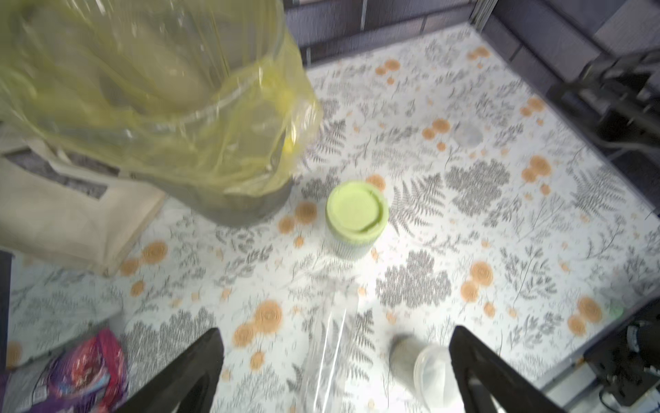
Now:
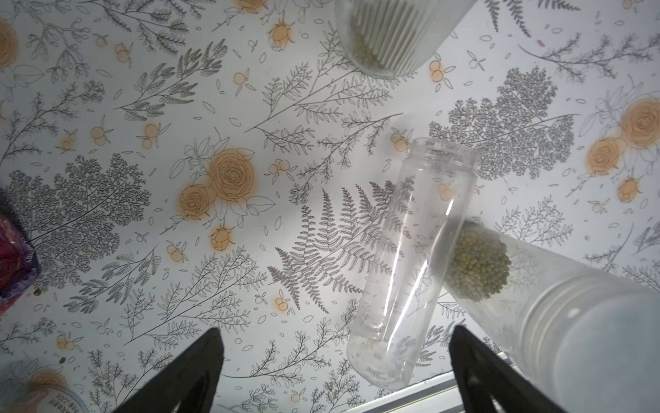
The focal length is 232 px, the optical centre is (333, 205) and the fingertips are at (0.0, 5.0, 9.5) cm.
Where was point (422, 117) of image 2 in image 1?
[371, 276]
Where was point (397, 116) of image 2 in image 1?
[358, 277]
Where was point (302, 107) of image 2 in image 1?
[309, 275]
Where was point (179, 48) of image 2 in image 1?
[248, 250]
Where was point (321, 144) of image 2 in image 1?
[319, 294]
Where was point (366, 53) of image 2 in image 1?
[339, 251]
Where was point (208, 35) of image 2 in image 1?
[264, 243]
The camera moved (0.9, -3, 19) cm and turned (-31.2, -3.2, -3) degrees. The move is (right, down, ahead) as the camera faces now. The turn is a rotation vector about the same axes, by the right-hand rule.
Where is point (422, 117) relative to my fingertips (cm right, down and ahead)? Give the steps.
Same point in image 1: (371, 276)
Lens distortion: small
With the camera's turn undone = (371, 276) rotated by (31.2, 3.2, 3) degrees = (384, 149)
Disparity in x = 384 - 422 = -38 px
Pixels from centre = 384 - 333 = 51 px
Depth = (focal length · move right - pixels from centre · move ahead) / disparity = (232 · 0.9 - 51 · 19) / (-38) = (208.8 - 969) / (-38) = -760.2 / (-38) = 20.0 cm
Right of the camera ≈ 7.7 cm
Down from the camera ≈ -7.0 cm
Offset = (right, down, depth) - fingertips = (7.7, -7.0, 20.0) - (0.0, 5.0, 9.5) = (7.7, -12.0, 10.5) cm
Would the fingertips close on that exact spot? no
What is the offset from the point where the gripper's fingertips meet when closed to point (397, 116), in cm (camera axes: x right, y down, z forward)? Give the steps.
Same point in image 1: (358, 277)
Lens distortion: small, but non-square pixels can throw off triangulation
Depth ≈ 20.3 cm
Right of the camera ≈ 5.6 cm
Down from the camera ≈ -7.3 cm
Offset = (right, down, depth) - fingertips = (5.6, -7.3, 20.3) - (0.0, 5.0, 9.5) = (5.6, -12.3, 10.8) cm
Would the fingertips close on that exact spot? no
